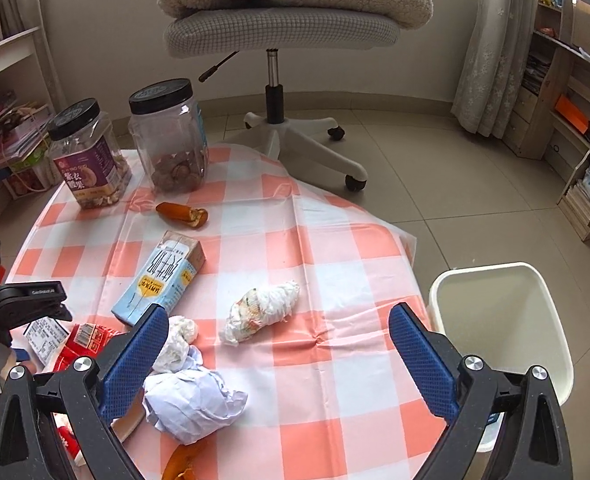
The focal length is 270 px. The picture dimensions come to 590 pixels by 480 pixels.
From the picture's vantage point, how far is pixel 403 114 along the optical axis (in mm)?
1208

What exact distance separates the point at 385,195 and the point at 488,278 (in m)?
0.523

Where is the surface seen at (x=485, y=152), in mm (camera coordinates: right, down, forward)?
(930, -409, 1028)

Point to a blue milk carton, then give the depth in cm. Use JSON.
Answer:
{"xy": [161, 282], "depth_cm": 25.4}

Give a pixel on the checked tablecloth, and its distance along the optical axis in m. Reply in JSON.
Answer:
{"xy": [324, 251], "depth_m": 0.320}

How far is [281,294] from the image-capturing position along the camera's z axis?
25.7 centimetres

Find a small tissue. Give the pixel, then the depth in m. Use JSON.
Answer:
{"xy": [178, 340], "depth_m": 0.203}

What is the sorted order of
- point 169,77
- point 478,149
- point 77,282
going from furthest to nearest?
1. point 478,149
2. point 169,77
3. point 77,282

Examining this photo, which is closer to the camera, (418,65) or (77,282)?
(77,282)

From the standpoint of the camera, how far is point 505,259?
64.0cm

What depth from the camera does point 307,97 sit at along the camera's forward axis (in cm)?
115.5

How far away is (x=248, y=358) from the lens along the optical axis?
0.777 feet

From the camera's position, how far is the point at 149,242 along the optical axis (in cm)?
32.7

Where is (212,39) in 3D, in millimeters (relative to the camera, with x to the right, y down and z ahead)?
(-124, -308, 322)

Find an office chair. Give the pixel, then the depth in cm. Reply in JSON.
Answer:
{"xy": [280, 31], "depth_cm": 33.8}

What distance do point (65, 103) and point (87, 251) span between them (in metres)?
1.127

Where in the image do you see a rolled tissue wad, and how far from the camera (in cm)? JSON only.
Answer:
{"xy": [264, 311], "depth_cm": 24.4}

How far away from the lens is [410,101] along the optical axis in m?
1.189

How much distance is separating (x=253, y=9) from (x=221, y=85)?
33.22 inches

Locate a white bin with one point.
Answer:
(501,330)

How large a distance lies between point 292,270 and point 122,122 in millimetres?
1276

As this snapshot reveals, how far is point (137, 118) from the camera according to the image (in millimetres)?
294

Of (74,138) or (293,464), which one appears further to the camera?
(74,138)
